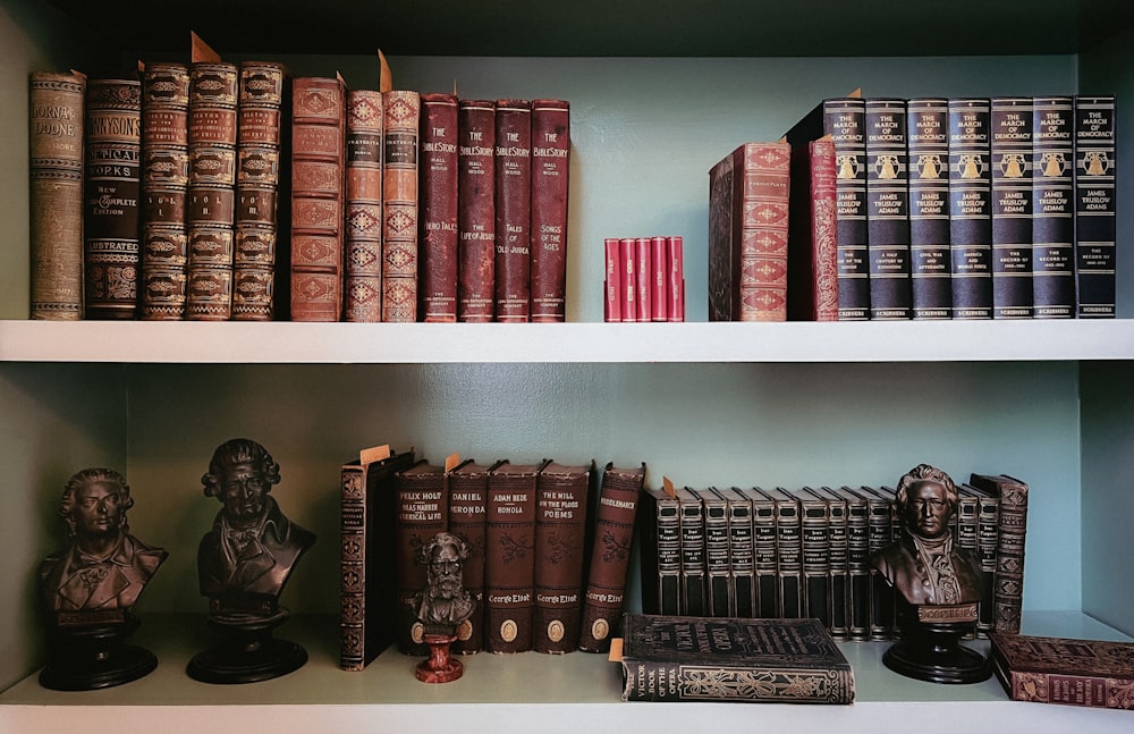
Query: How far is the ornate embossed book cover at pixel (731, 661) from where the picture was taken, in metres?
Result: 1.048m
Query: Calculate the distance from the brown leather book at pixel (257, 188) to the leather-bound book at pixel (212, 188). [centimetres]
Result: 4.2cm
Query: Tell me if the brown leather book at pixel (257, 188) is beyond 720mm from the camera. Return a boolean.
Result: true
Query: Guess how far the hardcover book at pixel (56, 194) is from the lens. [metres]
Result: 1.066m
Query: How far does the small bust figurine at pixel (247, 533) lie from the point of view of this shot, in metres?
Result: 1.104m
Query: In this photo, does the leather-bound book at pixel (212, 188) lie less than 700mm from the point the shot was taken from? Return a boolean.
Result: false
